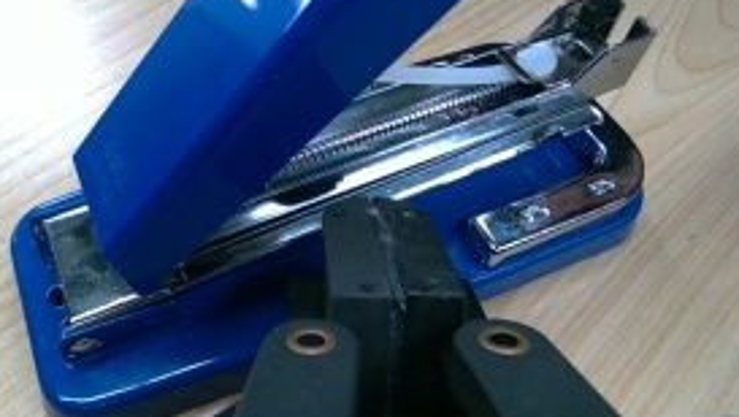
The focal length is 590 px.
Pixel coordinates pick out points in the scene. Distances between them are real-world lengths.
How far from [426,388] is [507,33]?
0.446 feet

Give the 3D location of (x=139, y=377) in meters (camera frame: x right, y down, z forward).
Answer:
(-0.040, 0.029, 0.096)

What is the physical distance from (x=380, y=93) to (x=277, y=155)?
41 millimetres

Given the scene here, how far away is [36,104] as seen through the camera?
0.479 feet

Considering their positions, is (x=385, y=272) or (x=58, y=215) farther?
(x=58, y=215)

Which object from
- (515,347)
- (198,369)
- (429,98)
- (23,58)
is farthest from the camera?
(23,58)

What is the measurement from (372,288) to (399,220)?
19 mm

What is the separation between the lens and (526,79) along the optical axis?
0.415ft

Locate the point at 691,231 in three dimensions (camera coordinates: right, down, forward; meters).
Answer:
(0.075, 0.006, 0.146)

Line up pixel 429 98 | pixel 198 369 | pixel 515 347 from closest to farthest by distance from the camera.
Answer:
pixel 515 347 → pixel 198 369 → pixel 429 98

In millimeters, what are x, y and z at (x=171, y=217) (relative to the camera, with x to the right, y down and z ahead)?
(-30, 1, 88)

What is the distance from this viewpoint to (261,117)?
0.266ft

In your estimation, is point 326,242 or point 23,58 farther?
point 23,58

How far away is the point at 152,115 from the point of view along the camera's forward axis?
81 millimetres

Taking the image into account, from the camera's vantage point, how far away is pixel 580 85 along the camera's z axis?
12.8 centimetres

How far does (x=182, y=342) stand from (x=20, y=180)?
2.55 inches

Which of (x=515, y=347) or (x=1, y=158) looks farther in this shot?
(x=1, y=158)

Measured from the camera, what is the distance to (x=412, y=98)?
0.120 m

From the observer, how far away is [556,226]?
0.399ft

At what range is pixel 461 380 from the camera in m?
0.068

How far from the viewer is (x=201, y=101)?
0.083 m

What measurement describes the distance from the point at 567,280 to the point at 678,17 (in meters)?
0.114

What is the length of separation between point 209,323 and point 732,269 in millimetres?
117
